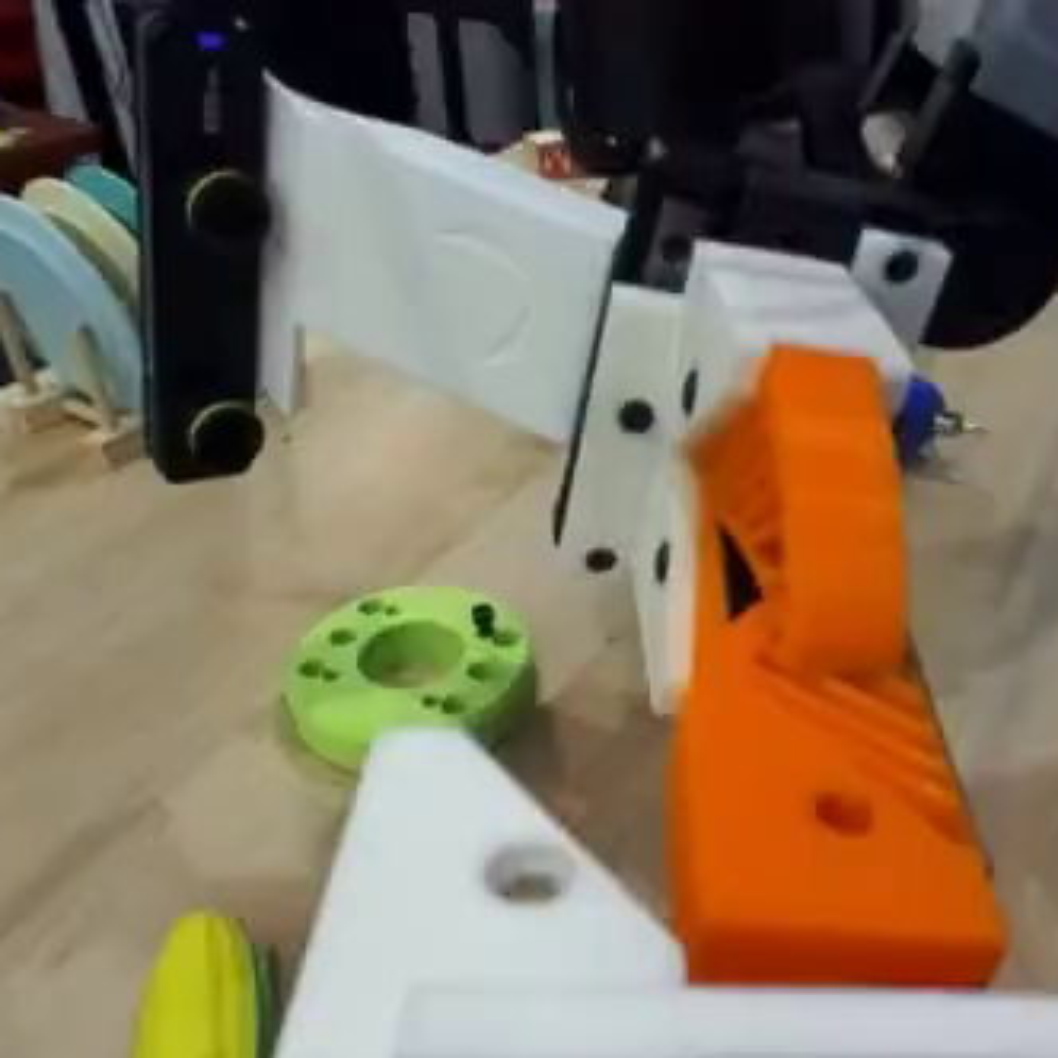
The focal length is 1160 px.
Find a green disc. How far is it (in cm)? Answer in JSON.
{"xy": [415, 658], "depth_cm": 43.7}
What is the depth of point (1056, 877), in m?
0.361
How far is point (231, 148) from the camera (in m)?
0.276
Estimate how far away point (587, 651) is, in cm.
45.1
